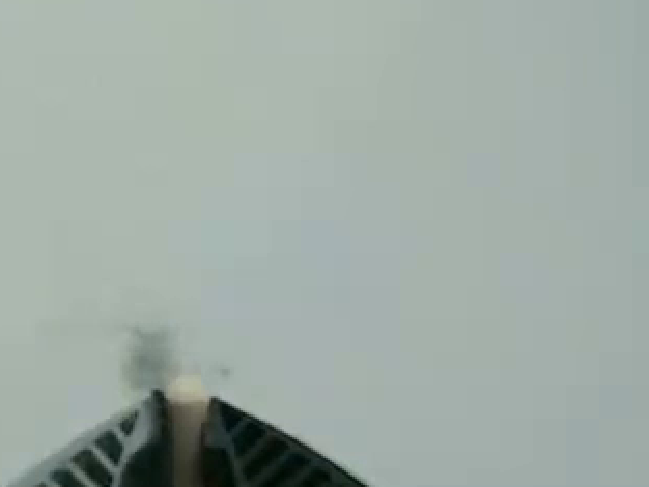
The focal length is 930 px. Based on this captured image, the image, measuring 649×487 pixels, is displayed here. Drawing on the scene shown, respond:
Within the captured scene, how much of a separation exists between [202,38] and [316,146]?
6.9 cm

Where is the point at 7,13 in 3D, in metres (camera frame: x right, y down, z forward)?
(-0.128, -0.093, 0.374)

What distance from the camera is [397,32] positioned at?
0.435 meters

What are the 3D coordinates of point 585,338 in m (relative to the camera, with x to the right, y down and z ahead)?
(0.129, 0.047, 0.471)

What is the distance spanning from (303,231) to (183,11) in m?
0.109

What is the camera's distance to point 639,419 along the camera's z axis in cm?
48.3

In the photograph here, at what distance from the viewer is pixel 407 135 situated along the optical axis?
437 mm

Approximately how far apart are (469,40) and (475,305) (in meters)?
0.125

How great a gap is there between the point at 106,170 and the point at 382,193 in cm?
12.6

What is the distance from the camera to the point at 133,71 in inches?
15.42

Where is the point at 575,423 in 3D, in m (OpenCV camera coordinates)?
(0.123, 0.089, 0.470)

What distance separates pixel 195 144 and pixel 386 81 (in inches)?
3.74

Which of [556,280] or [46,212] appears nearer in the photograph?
[46,212]

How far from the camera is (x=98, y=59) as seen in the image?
15.23 inches

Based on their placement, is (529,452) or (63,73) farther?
(529,452)

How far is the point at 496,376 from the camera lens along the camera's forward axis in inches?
17.89

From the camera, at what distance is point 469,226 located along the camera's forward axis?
449 millimetres

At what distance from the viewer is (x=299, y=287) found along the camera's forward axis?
1.371 ft

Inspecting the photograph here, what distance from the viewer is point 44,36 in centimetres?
37.9

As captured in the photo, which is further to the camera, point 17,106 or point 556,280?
point 556,280

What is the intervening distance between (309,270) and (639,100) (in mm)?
194
